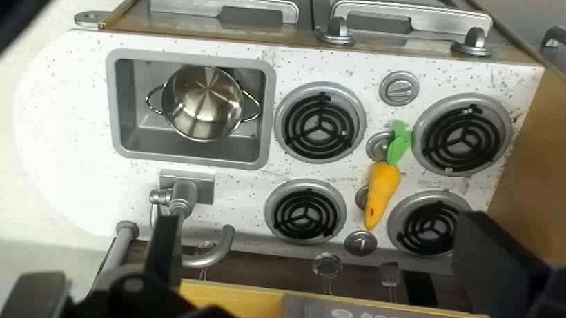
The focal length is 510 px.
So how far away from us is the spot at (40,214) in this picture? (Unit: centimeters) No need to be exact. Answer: Close to 160 centimeters.
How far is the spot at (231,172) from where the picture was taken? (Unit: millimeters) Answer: The spot at (231,172) sits about 824 millimeters away.
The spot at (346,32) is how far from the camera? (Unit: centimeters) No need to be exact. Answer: Depth: 75 centimeters.
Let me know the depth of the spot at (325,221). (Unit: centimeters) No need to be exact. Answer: That's 85 centimeters.
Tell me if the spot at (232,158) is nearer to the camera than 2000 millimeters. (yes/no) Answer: yes
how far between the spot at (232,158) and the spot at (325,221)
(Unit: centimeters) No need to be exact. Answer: 19 centimeters
